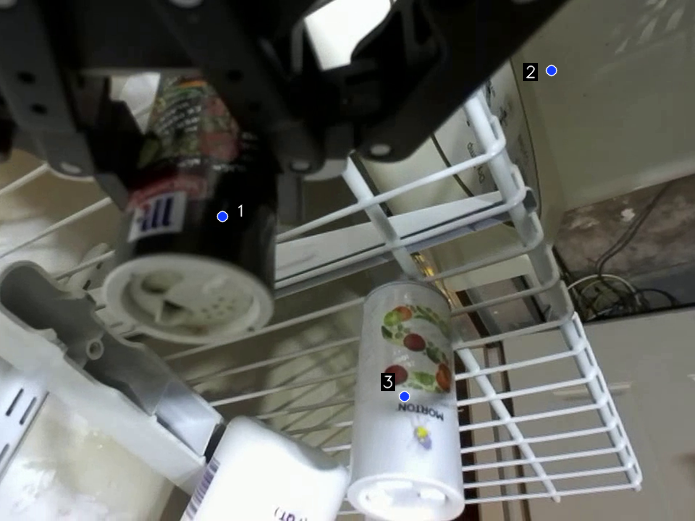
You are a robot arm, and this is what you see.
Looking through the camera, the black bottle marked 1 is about 121 millimeters away.
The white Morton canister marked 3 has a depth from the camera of 201 millimeters.
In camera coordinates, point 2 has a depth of 479 millimeters.
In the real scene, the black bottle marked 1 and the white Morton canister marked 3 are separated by 113 millimeters, point to point.
